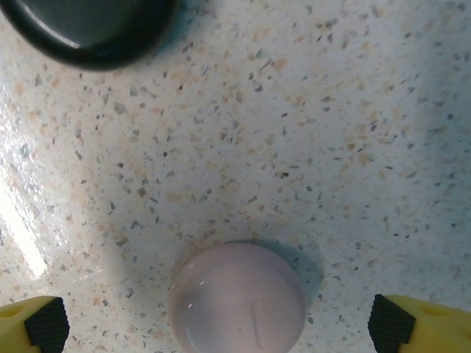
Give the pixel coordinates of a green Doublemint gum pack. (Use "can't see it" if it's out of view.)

can't see it

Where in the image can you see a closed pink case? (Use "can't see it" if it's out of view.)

<238, 306>

